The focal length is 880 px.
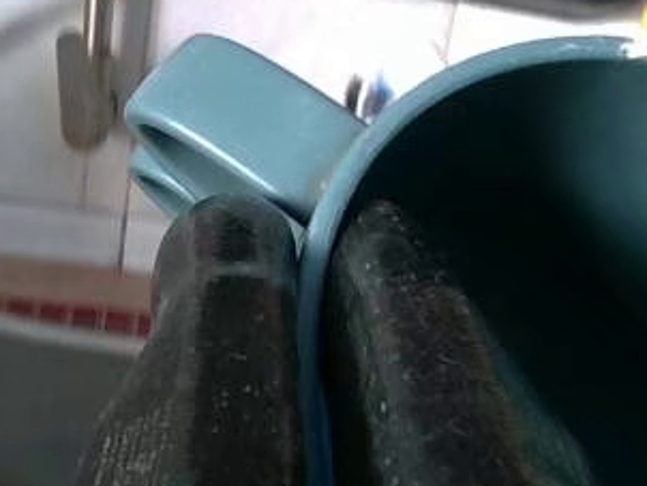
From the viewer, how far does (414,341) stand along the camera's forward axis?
0.062 m

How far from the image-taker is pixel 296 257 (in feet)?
0.255

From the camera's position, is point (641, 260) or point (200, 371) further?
point (641, 260)

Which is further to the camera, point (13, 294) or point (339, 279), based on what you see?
point (13, 294)

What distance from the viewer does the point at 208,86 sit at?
0.093 m

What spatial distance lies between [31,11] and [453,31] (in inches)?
10.45

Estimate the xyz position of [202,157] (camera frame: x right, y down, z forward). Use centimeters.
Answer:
(-1.3, -0.9, 9.2)

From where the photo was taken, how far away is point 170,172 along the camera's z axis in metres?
0.099

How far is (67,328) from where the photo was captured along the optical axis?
492mm

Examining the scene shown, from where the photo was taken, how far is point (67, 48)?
449 mm

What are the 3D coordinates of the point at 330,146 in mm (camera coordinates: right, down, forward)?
(1, -10, 88)

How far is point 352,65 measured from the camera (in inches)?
21.60

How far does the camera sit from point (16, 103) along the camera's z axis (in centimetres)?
52.6

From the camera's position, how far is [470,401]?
5.7cm

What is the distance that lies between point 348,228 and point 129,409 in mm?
29

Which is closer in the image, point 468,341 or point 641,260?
point 468,341

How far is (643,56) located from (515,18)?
499mm

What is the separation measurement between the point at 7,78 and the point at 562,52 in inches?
19.63

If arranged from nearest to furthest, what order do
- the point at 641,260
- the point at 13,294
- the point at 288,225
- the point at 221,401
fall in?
the point at 221,401 → the point at 288,225 → the point at 641,260 → the point at 13,294

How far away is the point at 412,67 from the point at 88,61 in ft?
0.591

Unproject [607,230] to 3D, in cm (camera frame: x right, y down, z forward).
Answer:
(3.5, -0.2, 11.2)

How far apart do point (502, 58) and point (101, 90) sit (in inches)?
17.03

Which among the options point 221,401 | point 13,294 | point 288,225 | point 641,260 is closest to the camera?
point 221,401
